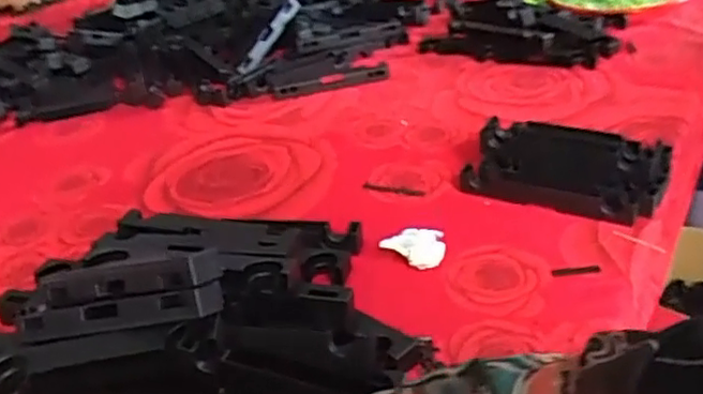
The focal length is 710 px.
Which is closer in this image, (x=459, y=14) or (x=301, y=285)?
(x=301, y=285)

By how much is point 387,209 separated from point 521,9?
590 millimetres

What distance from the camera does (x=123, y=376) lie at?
22.26 inches

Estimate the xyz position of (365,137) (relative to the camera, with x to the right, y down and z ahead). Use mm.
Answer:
(22, -89, 1068)

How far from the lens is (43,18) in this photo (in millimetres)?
1901

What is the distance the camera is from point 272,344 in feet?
1.857

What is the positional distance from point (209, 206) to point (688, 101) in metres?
0.684

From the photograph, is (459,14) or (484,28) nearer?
(484,28)

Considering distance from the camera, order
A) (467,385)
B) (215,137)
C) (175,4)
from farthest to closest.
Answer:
(175,4)
(215,137)
(467,385)

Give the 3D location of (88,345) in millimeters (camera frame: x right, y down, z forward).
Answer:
(-214, 121, 579)

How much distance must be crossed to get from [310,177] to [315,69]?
0.384 metres

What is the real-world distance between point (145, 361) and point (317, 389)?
0.143 meters

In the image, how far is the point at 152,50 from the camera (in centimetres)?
134.2

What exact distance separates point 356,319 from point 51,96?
3.099 feet

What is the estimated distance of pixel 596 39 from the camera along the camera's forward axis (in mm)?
1148

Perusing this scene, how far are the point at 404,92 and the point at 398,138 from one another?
0.489ft

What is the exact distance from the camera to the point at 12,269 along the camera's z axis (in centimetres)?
82.5

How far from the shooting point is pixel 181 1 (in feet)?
4.626

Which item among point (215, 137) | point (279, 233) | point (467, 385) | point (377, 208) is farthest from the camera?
point (215, 137)

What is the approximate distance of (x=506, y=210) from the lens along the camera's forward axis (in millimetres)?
815

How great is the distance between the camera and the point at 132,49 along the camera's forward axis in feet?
4.605

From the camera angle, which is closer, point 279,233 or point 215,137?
point 279,233

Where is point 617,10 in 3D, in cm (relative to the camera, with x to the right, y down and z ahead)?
(48.7, -34.2, 129.9)
